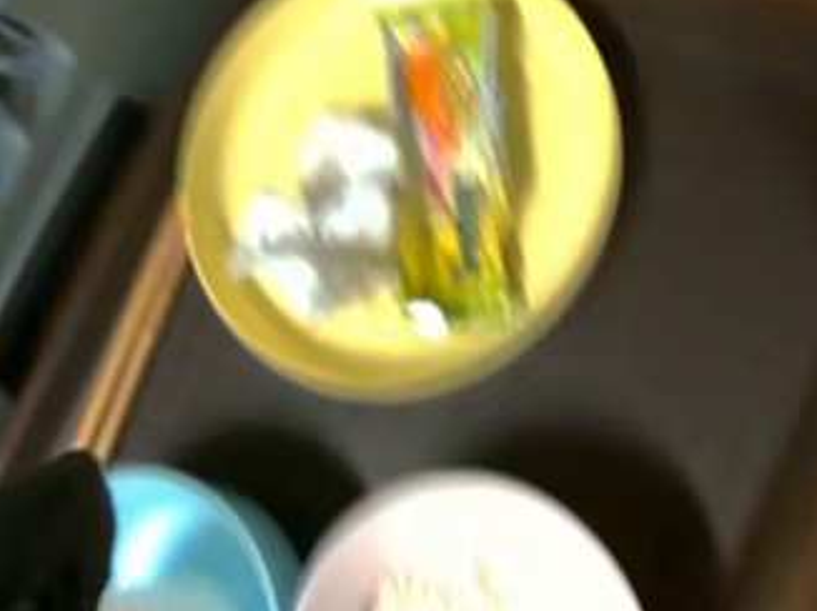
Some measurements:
Before approaching the bowl at (442, 522), the arm must first move 0.01 metres left and 0.15 metres down.
The pale-yellow plate at (296, 63) sits 0.30 metres from the gripper's fingertips.
In the pointing direction, the distance still to close between the jaws and the bowl at (442, 522) is 0.15 metres.
